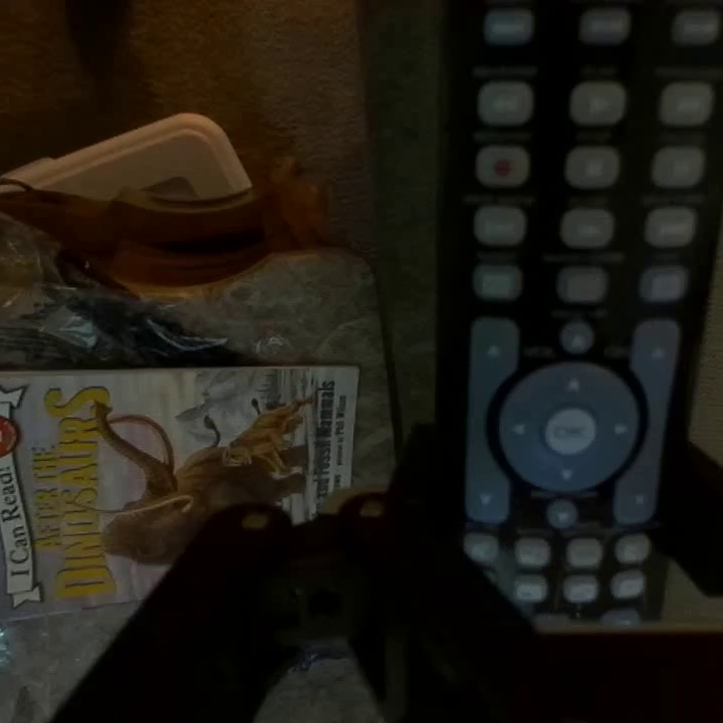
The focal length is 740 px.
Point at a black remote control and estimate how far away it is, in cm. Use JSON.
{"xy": [591, 83], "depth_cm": 12.3}
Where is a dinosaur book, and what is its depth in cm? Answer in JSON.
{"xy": [105, 455], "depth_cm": 43.8}
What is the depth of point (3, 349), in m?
0.40
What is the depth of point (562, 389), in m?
0.14
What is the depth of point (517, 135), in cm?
12.7
